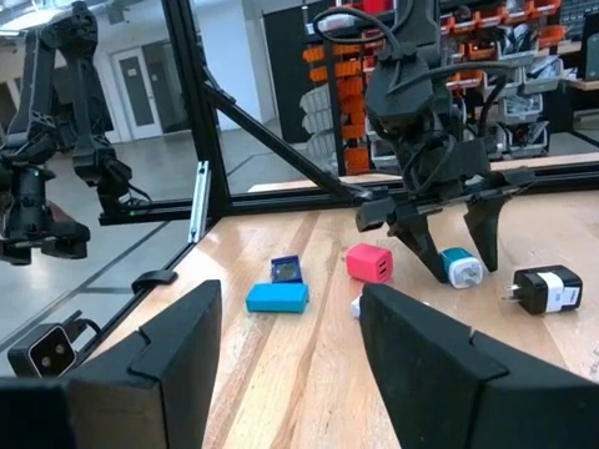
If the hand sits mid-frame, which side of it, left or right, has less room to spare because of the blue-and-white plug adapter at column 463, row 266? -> Right.
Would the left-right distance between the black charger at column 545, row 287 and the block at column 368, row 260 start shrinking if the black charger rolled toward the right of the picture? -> No.
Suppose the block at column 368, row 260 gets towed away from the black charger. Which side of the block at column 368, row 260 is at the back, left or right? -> Right.
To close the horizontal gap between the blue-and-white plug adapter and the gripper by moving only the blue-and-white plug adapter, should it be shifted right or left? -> Left.
